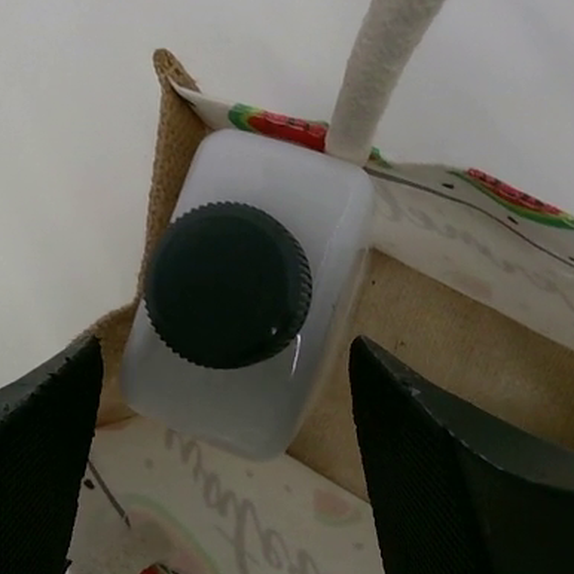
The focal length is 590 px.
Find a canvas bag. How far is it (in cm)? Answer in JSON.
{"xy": [559, 332], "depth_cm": 23.9}
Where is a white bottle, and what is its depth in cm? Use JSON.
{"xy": [256, 265], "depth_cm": 12.2}
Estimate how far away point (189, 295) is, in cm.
12.5
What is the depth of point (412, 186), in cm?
17.2
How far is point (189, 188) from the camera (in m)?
0.150
